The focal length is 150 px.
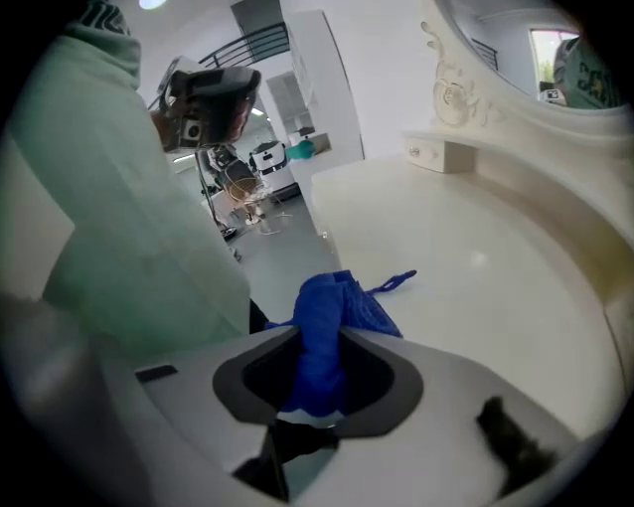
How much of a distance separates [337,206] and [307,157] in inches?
38.65

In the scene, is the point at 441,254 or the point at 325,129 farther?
the point at 325,129

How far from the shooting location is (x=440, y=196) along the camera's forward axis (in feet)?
0.685

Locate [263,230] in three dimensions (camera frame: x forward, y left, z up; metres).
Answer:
(2.097, 0.773, 0.340)

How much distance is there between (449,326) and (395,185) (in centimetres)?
28.7

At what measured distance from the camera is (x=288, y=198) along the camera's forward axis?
264.2 cm

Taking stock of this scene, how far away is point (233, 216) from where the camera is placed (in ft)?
8.213

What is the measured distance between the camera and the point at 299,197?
2.534 meters

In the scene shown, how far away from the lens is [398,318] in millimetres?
107

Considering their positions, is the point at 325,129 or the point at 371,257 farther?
the point at 325,129

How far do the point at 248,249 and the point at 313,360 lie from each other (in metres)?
1.998

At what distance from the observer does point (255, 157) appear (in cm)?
222.3

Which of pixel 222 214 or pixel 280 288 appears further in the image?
pixel 222 214

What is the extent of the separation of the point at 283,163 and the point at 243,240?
146.6 centimetres

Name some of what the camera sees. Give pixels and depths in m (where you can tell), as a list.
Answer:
- cloth (337, 303): 0.107 m
- tabletop (477, 266)

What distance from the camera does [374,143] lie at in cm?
82.6

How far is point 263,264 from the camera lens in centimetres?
154.3

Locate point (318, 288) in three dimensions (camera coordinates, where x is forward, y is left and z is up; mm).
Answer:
(113, -1, -27)
